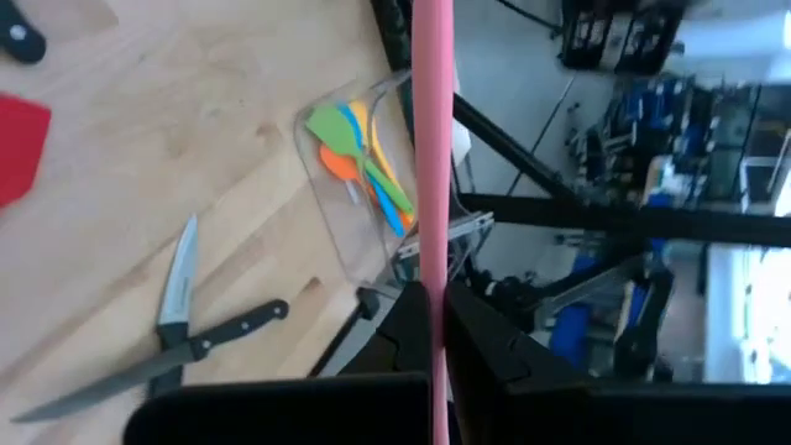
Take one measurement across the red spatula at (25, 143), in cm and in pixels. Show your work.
True size ≈ 5.4 cm
Opposite edges: (25, 100), (25, 193)
Size in pixels = 193 - 100 = 93 px
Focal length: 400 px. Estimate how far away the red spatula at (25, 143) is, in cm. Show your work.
Distance from the camera = focal length * true size / size in pixels = 400 * 5.4 / 93 = 23.2 cm
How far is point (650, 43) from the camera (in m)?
0.219
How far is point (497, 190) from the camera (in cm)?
65.5
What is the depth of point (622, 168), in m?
4.854
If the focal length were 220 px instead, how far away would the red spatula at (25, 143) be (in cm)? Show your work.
Distance from the camera = focal length * true size / size in pixels = 220 * 5.4 / 93 = 12.8 cm
